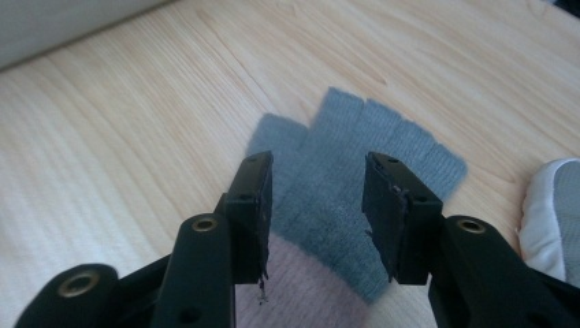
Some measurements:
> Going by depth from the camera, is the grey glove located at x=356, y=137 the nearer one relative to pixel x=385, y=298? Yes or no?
no
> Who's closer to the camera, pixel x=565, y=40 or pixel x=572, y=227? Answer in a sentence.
Between pixel x=565, y=40 and pixel x=572, y=227, the lens is nearest to pixel x=572, y=227.
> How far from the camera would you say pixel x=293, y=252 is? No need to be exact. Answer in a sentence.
The distance between the lens and pixel x=293, y=252 is 6 in.
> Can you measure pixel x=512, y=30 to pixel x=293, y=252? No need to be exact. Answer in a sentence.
From pixel x=512, y=30 to pixel x=293, y=252 it is 10 in.
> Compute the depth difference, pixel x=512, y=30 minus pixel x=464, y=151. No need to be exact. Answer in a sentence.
With pixel x=464, y=151 set to zero depth, pixel x=512, y=30 sits at 2 in.
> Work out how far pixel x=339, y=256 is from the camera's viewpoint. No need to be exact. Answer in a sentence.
The z-distance from the camera to pixel x=339, y=256 is 6 in.
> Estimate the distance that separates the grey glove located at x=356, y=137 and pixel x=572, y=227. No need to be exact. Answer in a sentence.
The grey glove located at x=356, y=137 and pixel x=572, y=227 sit about 4 in from each other.
